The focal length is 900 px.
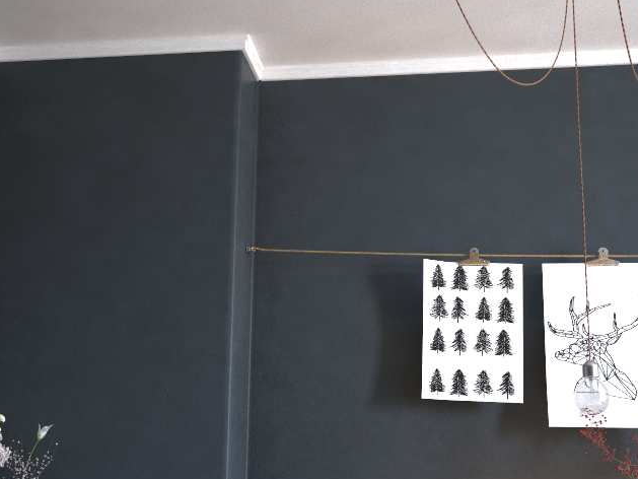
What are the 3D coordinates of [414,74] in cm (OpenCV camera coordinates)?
(42, -71, 395)

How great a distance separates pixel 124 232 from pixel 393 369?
122 centimetres

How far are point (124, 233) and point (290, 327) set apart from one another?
0.77 m

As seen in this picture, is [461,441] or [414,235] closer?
[461,441]

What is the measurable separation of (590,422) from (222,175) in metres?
1.73

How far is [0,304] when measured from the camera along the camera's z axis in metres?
3.63

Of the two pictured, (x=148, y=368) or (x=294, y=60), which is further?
(x=294, y=60)

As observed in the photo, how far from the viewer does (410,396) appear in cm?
359

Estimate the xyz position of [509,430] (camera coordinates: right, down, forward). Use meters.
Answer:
(0.75, 0.76, 3.50)

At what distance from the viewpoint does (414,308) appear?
368 cm

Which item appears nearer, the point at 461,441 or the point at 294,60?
the point at 461,441

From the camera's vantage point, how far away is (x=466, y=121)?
3862mm

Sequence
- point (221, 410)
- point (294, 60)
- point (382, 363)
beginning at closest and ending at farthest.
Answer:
point (221, 410) < point (382, 363) < point (294, 60)

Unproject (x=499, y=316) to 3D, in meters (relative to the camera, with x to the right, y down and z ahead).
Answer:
(0.71, 0.30, 3.53)

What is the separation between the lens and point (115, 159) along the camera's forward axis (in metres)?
3.72

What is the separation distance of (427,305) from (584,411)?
2.98ft

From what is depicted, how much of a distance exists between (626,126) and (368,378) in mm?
1498

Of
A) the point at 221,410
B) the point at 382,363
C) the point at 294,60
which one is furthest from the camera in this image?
the point at 294,60

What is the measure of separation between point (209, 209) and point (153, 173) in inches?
11.3

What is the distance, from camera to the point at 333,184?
12.7 feet

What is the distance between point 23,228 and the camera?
370 centimetres

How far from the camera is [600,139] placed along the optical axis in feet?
12.3

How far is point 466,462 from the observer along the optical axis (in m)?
3.49
